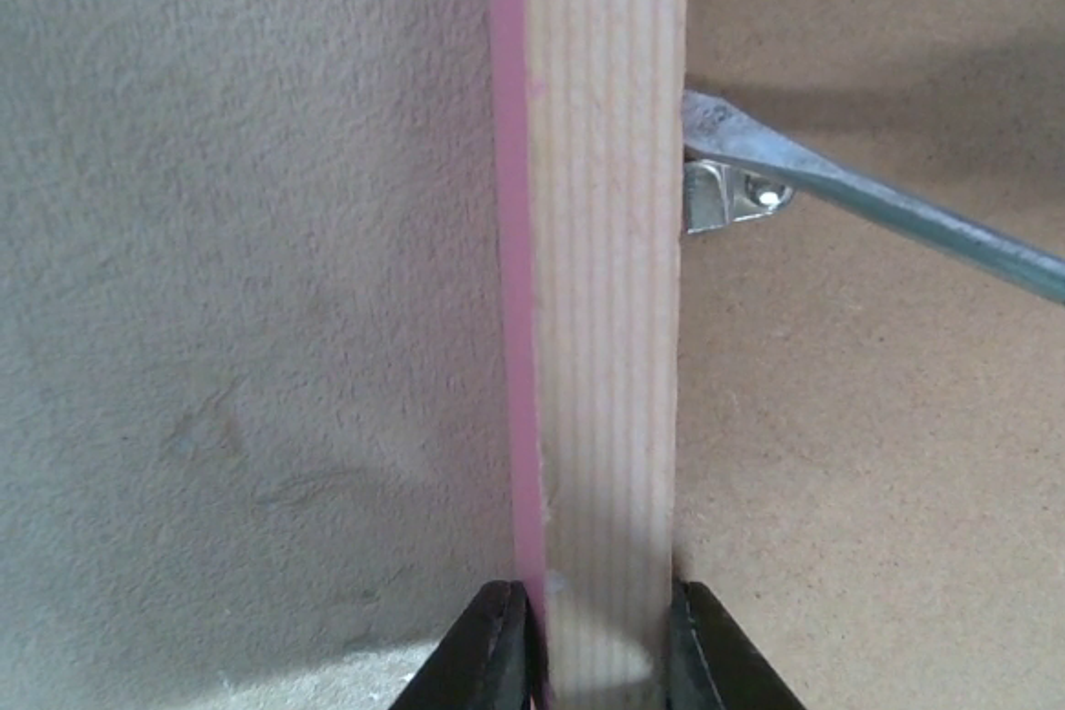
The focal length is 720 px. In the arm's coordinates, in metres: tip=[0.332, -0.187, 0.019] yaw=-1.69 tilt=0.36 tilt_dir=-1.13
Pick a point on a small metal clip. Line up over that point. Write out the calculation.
Small metal clip: at (721, 193)
Where the gripper would land: (597, 623)
Offset right in the picture ≈ 0.014 m
Offset up in the picture ≈ 0.056 m
Picture right, in the arm's axes = (cos(yaw), sin(yaw)) = (cos(-1.69), sin(-1.69)) = (-0.119, -0.993)
Picture up, in the arm's axes = (-sin(yaw), cos(yaw)) = (0.993, -0.119)
Move = offset right · picture right + offset up · picture up = 0.014 · (-0.119, -0.993) + 0.056 · (0.993, -0.119) = (0.054, -0.021) m
Goal = tip + move = (0.332, -0.187) + (0.054, -0.021) = (0.386, -0.208) m
Distance to move = √(0.054² + (-0.021)²) = 0.058 m
Already lined up (within 0.02 m)? 0.058 ≥ 0.02, so no
